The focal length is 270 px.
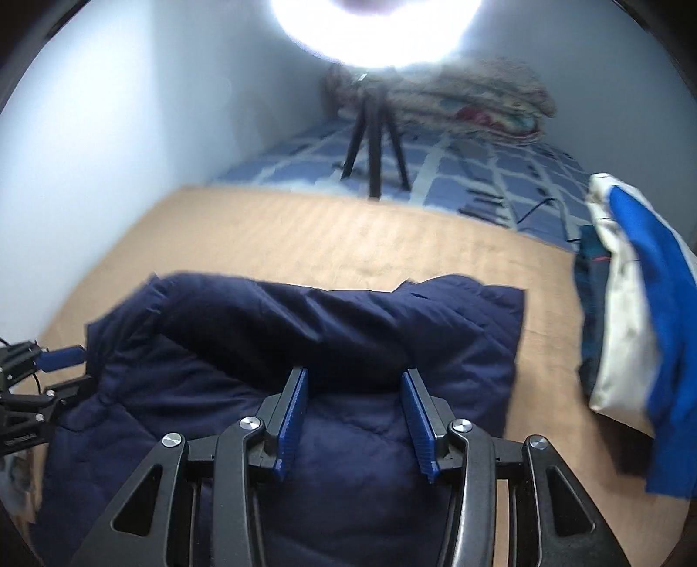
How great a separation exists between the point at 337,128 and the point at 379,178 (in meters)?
0.496

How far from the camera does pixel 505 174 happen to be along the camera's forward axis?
477mm

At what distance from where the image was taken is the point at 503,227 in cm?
34.0

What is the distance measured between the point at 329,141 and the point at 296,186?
0.284 m

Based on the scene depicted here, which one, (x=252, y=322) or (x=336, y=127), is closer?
(x=252, y=322)

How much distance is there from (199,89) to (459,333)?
63.4cm

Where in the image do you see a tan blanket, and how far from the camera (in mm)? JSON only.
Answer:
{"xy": [304, 230], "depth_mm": 331}

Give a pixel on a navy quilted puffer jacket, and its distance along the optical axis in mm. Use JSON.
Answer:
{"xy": [304, 327], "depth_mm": 123}

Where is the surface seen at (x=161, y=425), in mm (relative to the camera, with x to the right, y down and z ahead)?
(-106, 72, 110)

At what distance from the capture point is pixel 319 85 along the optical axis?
27.34 inches

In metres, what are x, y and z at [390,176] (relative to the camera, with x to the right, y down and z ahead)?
(0.072, -0.217, 0.448)

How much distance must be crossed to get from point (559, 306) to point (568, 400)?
0.365 ft

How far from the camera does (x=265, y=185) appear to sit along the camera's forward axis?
46.4 centimetres

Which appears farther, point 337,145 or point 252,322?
point 337,145

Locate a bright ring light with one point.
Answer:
[374,31]

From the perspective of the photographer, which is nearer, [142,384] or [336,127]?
[142,384]

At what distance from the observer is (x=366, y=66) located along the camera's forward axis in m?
0.248

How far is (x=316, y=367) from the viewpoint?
12.3 cm

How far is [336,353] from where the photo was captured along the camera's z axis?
0.120 metres

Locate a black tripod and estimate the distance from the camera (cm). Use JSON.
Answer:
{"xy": [374, 144], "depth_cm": 33.5}

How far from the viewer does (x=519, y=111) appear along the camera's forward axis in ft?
1.733
